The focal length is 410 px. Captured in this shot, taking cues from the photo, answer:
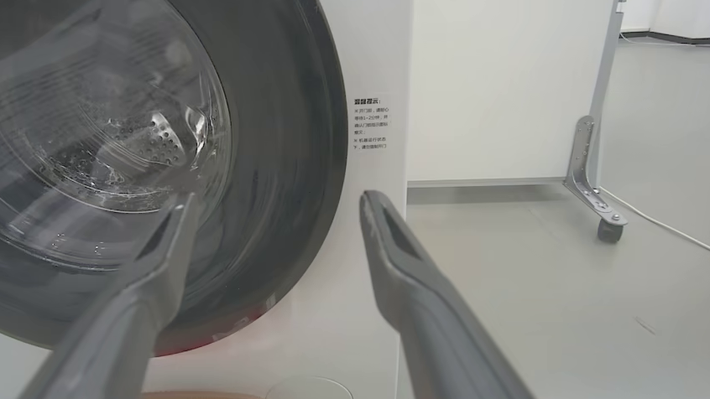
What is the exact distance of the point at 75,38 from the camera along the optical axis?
32.3 cm

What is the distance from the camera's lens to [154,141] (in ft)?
1.240

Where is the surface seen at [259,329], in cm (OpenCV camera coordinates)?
(-10.4, 14.1, 44.2)

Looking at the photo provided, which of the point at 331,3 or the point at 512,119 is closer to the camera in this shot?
the point at 331,3

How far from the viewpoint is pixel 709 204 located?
1.052m

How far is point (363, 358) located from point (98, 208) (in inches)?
13.14

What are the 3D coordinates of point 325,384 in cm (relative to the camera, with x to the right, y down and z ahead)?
(-3.6, 22.0, 49.4)

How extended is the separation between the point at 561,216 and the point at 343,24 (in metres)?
0.891

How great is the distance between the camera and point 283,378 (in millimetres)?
481

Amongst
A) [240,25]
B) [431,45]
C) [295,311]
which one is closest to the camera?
[240,25]

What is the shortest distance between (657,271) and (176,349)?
866mm

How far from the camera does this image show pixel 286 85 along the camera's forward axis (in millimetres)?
315

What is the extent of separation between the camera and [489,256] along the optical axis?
0.908m

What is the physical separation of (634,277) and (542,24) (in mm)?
520

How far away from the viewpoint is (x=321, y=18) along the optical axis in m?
0.299

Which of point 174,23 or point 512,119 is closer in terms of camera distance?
point 174,23

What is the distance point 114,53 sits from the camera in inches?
13.01

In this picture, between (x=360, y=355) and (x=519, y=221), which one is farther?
(x=519, y=221)

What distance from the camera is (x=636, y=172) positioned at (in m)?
1.227

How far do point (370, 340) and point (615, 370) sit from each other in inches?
16.03

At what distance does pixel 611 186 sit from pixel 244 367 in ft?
3.497

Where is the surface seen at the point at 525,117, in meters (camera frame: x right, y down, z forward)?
(0.377, -0.184, 0.990)

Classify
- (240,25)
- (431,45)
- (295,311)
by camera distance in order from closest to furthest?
1. (240,25)
2. (295,311)
3. (431,45)
